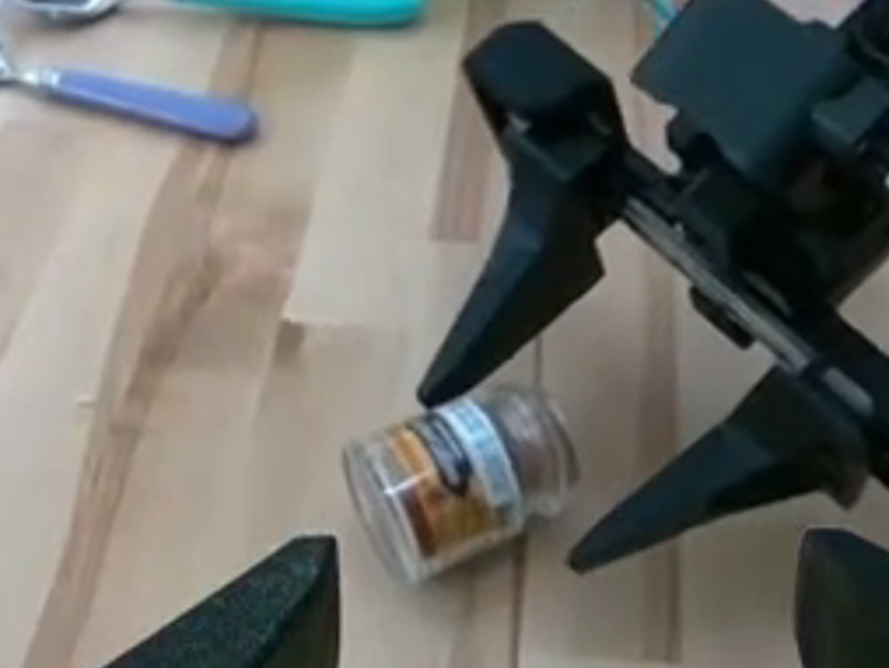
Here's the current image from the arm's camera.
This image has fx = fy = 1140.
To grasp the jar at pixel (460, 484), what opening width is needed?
I'd estimate 1.6 inches.
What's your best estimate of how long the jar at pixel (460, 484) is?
That's around 2.4 inches.
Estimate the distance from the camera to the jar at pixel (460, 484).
It's about 11.6 inches away.
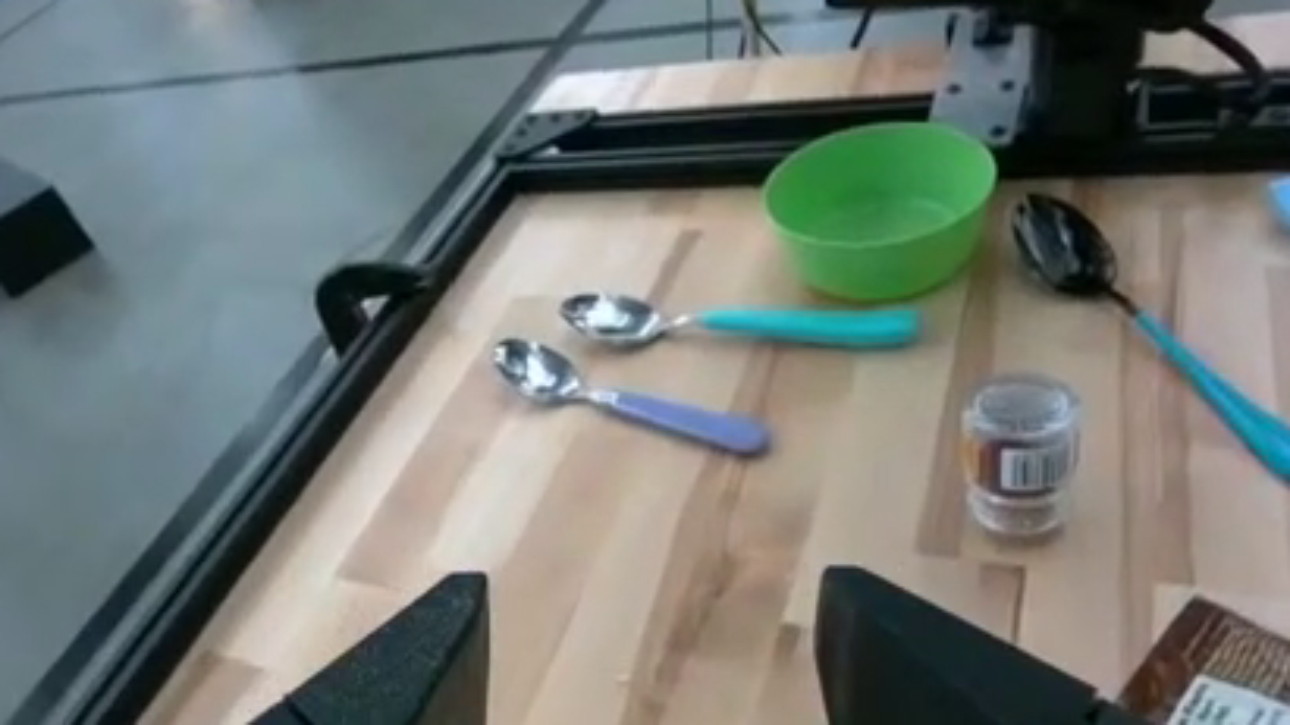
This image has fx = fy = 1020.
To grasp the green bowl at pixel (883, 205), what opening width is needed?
I'd estimate 4.3 inches.
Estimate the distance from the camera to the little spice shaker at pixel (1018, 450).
It's about 14.8 inches away.
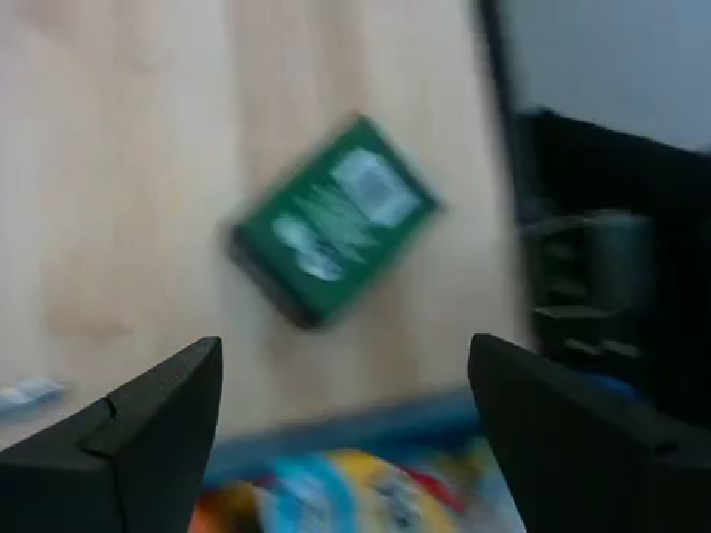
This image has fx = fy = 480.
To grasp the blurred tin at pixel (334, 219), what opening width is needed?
I'd estimate 2.2 inches.
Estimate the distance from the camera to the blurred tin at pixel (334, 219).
It's about 7.8 inches away.
